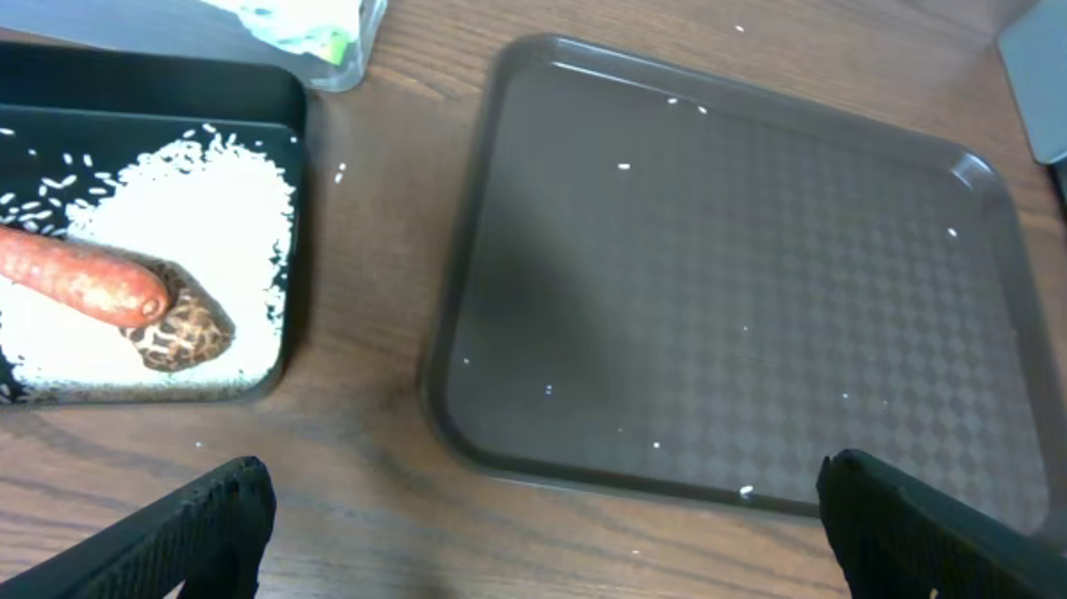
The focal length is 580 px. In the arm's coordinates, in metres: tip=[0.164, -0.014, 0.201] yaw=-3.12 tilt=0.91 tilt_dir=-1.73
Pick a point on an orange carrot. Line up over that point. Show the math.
Orange carrot: at (93, 280)
Spot straight below the gripper: (446, 524)
Gap right in the picture: about -0.160 m
Gap up in the picture: about 0.090 m
Picture right, in the arm's axes = (cos(yaw), sin(yaw)) = (cos(-3.12), sin(-3.12)) = (-1.000, -0.022)
Picture up, in the arm's axes = (-sin(yaw), cos(yaw)) = (0.022, -1.000)
Move = gap right * picture right + gap up * picture up = -0.160 * (-1.000, -0.022) + 0.090 * (0.022, -1.000) = (0.162, -0.086) m
Target = tip + move = (0.164, -0.014) + (0.162, -0.086) = (0.326, -0.100) m
Length of the move = sqrt(0.162^2 + (-0.086)^2) = 0.183 m
Lined up to begin with (within 0.02 m)? 0.183 >= 0.02, so no
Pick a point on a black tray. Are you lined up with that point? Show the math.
Black tray: at (741, 296)
Spot straight below the gripper: (446, 524)
Gap right in the picture: about 0.175 m
Gap up in the picture: about 0.136 m
Picture right, in the arm's axes = (cos(yaw), sin(yaw)) = (cos(-3.12), sin(-3.12)) = (-1.000, -0.022)
Picture up, in the arm's axes = (-sin(yaw), cos(yaw)) = (0.022, -1.000)
Move = gap right * picture right + gap up * picture up = 0.175 * (-1.000, -0.022) + 0.136 * (0.022, -1.000) = (-0.172, -0.140) m
Target = tip + move = (0.164, -0.014) + (-0.172, -0.140) = (-0.008, -0.154) m
Length of the move = sqrt((-0.172)^2 + (-0.140)^2) = 0.222 m
Lined up (within 0.02 m)? 0.222 >= 0.02, so no
